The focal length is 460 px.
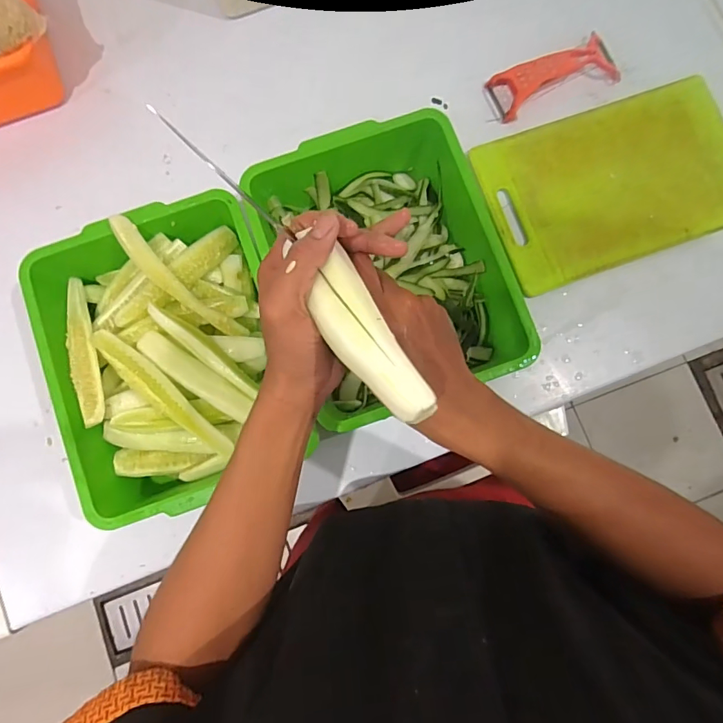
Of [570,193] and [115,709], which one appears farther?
[570,193]

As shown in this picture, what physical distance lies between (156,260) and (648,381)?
5.186 ft

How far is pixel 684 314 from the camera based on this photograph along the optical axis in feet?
1.87

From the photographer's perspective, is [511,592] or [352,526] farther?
[352,526]

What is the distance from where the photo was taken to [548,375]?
1.804ft

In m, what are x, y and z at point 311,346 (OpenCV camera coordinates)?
(-0.032, -0.010, 0.290)

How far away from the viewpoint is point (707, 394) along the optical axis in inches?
60.00

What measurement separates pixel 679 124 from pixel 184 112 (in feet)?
2.16

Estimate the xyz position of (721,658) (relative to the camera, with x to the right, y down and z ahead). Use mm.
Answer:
(188, 155, 237)

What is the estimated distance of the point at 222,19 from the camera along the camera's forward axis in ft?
2.07

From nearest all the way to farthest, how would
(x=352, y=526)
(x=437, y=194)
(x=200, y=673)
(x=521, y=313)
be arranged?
(x=200, y=673), (x=352, y=526), (x=521, y=313), (x=437, y=194)

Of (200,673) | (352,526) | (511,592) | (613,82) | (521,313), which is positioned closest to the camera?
(511,592)

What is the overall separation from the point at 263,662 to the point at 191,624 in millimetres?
71

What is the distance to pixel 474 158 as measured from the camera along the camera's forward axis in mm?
582

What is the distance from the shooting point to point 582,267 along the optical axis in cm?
57.0

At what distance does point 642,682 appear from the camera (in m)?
0.20

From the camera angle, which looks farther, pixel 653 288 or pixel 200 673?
pixel 653 288

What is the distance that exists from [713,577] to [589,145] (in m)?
0.52

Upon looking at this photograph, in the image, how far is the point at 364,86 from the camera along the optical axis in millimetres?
629

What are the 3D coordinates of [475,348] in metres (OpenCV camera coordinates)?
(0.134, -0.015, 0.533)

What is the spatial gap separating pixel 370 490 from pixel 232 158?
454 millimetres

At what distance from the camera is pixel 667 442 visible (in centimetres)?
143.1

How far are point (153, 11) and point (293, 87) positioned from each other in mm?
227
